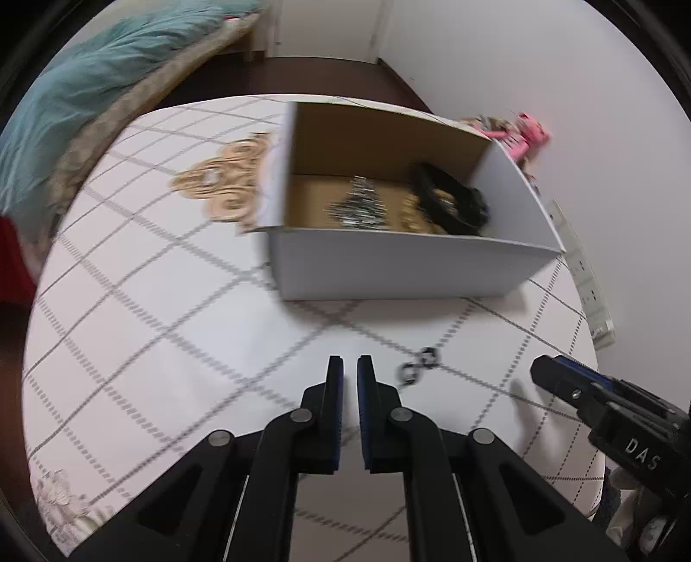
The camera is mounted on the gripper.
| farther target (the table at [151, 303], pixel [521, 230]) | Pixel [521, 230]. |
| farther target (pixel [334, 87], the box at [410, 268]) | Pixel [334, 87]. |
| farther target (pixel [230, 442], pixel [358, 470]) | Pixel [358, 470]. |
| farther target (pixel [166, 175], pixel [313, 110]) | Pixel [166, 175]. |
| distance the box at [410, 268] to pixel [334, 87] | 165.4 cm. |
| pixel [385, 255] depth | 12.0 cm. |
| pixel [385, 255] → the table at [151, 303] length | 14.9 cm. |
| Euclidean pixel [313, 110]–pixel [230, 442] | 19.4 cm. |
